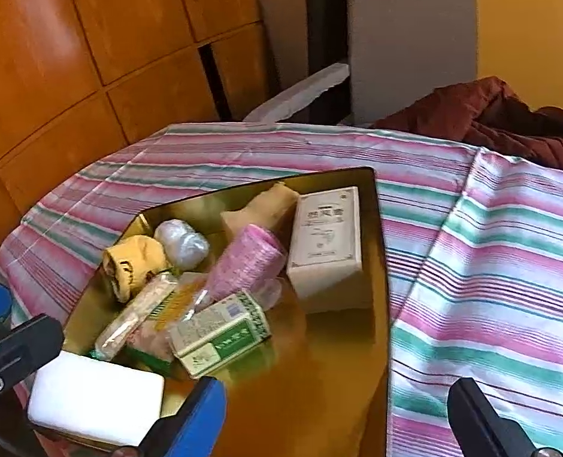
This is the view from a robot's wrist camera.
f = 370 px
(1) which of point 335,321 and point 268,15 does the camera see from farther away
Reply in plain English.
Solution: Point 268,15 is the farther one.
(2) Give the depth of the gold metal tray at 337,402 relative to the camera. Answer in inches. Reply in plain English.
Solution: Maybe 8.7 in.
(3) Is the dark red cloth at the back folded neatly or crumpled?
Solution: Crumpled in a heap
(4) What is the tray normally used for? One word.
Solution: Holding
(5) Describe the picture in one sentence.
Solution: A gold-coloured tray holding small boxes, packets and other items sits on a striped cloth, with parts of a gripper visible at the edges.
